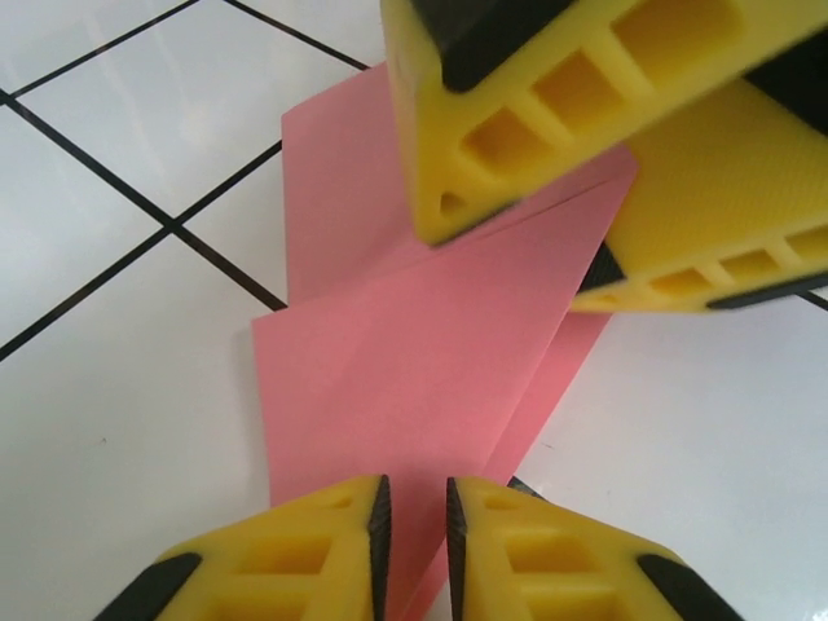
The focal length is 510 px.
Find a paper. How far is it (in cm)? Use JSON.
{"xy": [418, 362], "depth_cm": 11.8}
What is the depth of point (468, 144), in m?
0.071
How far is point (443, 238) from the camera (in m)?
0.087
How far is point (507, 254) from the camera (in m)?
0.119
